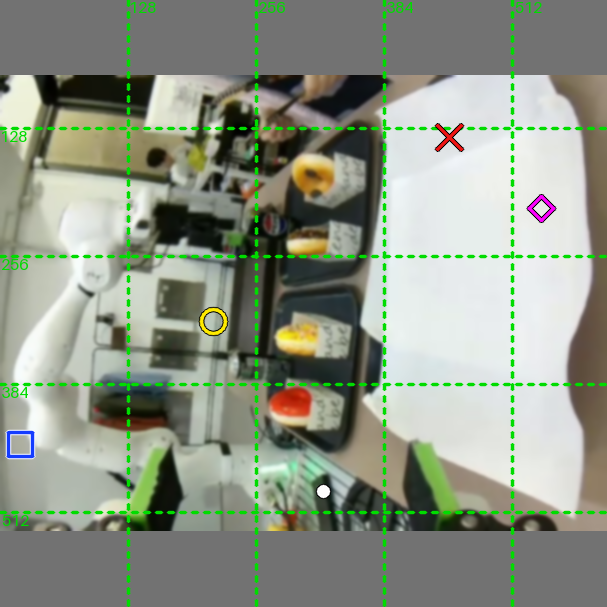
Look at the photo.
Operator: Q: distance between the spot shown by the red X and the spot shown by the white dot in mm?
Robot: Approximately 733 mm.
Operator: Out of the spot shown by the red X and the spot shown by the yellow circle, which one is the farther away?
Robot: That's the spot shown by the yellow circle.
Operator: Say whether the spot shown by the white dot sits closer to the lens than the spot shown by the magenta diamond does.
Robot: No.
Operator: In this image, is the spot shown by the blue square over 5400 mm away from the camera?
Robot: No.
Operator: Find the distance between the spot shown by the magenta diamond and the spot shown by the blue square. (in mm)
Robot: Best guess: 3544 mm.
